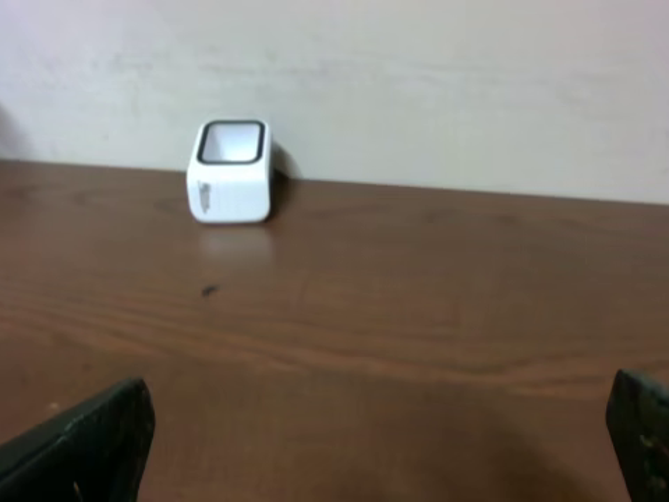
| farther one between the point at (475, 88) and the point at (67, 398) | point at (475, 88) |
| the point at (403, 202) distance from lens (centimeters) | 56 |
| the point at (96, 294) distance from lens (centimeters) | 41 |
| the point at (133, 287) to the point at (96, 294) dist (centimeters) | 3 |
